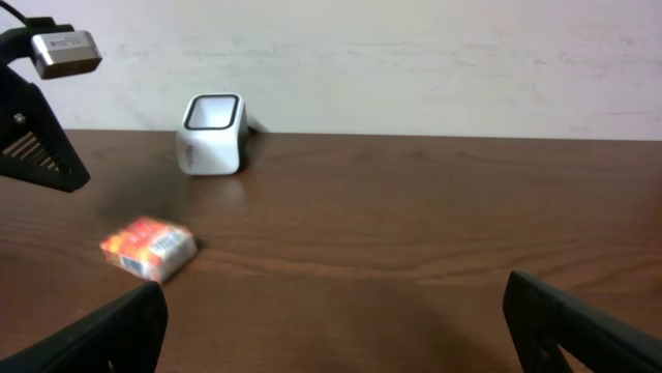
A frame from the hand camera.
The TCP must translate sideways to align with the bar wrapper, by 6.6 inches to the left.
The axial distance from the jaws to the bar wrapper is 7.4 inches.
